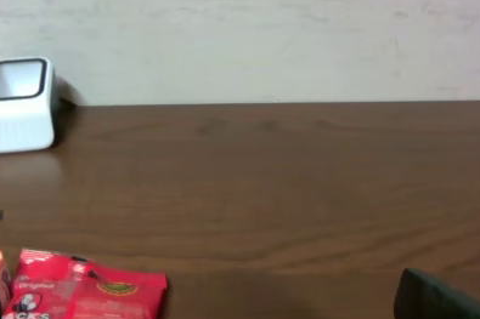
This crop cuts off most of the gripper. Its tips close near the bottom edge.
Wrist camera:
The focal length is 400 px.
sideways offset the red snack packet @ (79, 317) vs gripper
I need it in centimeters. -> Left 6.9cm.
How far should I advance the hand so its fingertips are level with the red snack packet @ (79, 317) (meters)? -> 0.108m.
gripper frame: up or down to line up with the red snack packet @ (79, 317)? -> Down.
